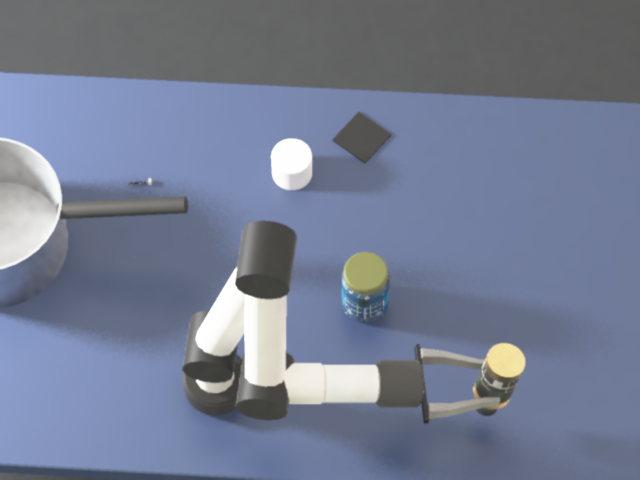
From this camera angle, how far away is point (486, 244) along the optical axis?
127.74 inches

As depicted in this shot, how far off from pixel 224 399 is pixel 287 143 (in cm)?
38.1

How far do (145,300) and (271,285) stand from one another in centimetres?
45.9

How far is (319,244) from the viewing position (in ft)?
10.654

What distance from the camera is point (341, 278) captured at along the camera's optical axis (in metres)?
3.223

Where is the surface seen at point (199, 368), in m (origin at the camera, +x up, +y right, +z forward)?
(-0.161, -0.151, 3.020)

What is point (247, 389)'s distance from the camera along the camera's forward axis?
295.2cm

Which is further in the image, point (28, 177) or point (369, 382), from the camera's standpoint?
point (28, 177)

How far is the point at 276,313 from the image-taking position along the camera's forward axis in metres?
2.850

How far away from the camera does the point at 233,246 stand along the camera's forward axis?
3.247 meters

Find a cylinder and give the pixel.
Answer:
(292, 164)

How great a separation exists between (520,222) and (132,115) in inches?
22.00

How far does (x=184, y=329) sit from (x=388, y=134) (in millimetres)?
403

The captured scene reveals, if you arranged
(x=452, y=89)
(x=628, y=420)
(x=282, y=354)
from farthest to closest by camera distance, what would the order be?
(x=452, y=89), (x=628, y=420), (x=282, y=354)

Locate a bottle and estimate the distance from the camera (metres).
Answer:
[499,376], 2.976 metres

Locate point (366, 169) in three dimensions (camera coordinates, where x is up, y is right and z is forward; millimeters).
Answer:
(97, 64, 3300)

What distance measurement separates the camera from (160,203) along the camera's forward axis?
122.84 inches

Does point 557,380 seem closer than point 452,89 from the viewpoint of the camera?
Yes

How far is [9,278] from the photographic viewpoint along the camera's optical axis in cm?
313.8
